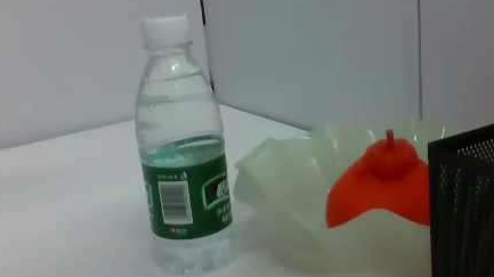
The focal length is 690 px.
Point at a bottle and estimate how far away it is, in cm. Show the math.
Position in the image: (181, 149)
Endpoints: (166, 17), (195, 273)
Size in the image = sqrt((195 - 166)^2 + (273 - 17)^2) = 258 px
Real size ≈ 17.8 cm
Distance from the camera = focal length * real size / size in the image = 690 * 17.8 / 258 = 47.6 cm
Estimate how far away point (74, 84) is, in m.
0.886
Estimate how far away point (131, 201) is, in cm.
64.3
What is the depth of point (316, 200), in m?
0.568
